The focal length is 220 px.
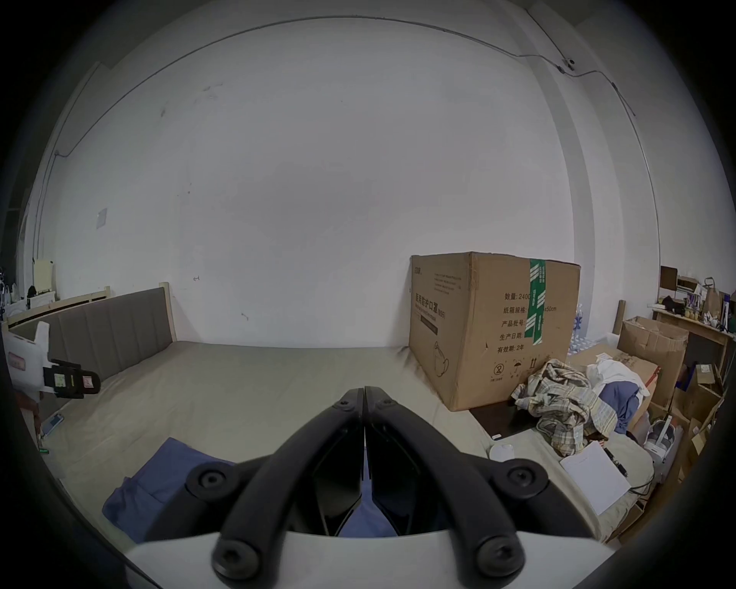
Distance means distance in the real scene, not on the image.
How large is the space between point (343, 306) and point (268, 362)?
476mm

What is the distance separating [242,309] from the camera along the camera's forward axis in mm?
1098

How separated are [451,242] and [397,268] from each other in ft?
1.126

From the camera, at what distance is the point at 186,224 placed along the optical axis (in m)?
0.988

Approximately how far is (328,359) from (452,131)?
1479 millimetres

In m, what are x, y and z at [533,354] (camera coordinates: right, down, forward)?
(0.563, 0.204, 0.589)

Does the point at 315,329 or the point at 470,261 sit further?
the point at 315,329

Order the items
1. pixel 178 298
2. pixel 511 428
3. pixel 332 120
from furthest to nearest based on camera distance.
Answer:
pixel 178 298, pixel 332 120, pixel 511 428

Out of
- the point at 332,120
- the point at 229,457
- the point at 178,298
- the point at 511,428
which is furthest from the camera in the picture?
the point at 178,298

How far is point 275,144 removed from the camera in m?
0.966

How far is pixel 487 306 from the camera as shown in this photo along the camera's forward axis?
552 millimetres

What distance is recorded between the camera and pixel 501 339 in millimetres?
570

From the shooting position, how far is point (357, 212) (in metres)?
1.069

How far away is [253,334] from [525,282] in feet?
4.262

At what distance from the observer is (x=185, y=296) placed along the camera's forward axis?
105.4cm

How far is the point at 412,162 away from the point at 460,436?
4.106 ft

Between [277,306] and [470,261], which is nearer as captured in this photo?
[470,261]

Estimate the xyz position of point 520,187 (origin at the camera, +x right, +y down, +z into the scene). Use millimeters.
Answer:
(1002, -711, 1092)

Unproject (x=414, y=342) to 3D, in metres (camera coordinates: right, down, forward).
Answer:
(0.239, 0.242, 1.081)

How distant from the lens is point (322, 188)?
1.034m

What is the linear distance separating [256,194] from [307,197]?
0.297m

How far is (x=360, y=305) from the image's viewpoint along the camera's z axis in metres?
1.146
